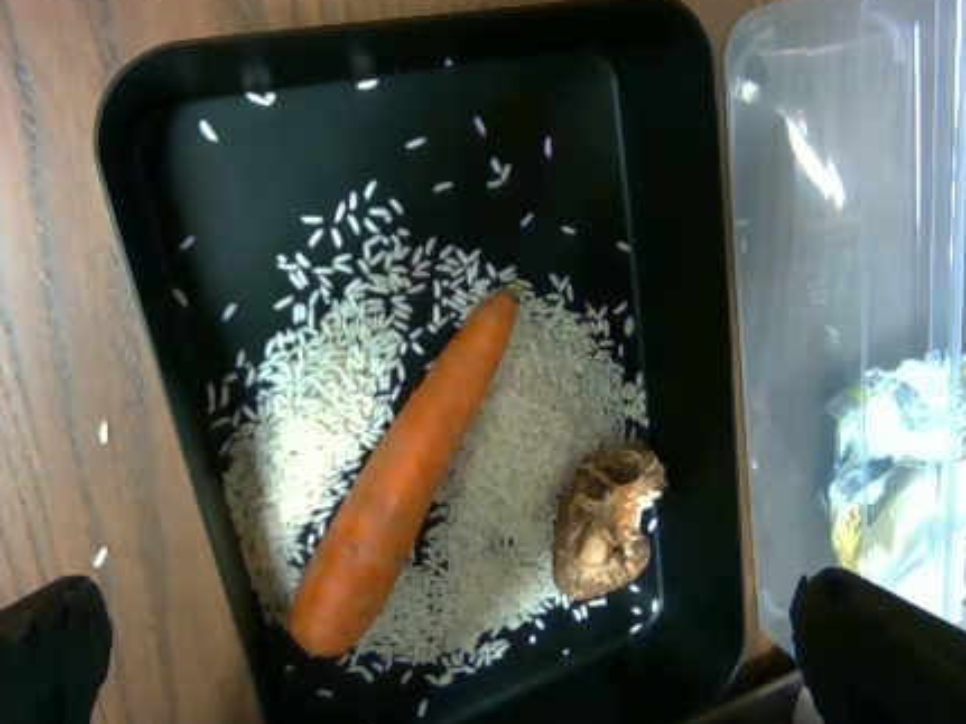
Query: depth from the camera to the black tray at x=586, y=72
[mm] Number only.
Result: 257
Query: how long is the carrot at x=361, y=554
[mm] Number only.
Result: 132
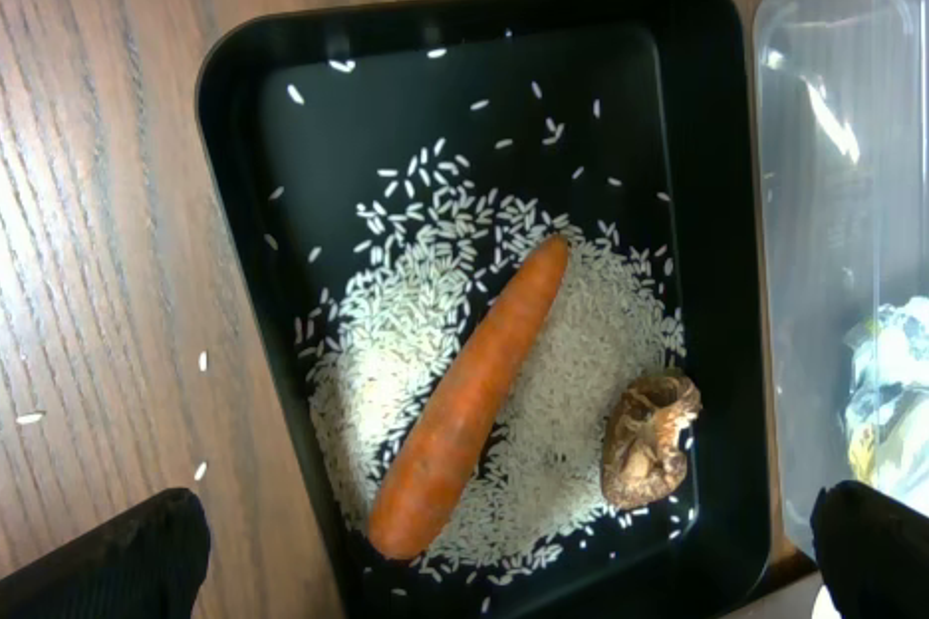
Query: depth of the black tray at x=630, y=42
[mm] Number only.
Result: 258
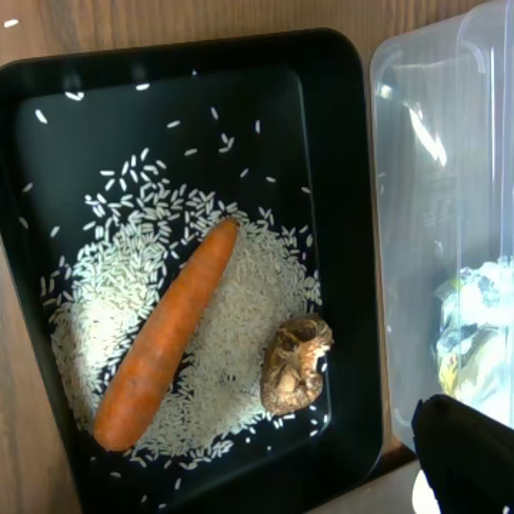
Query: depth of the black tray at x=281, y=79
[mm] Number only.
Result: 258
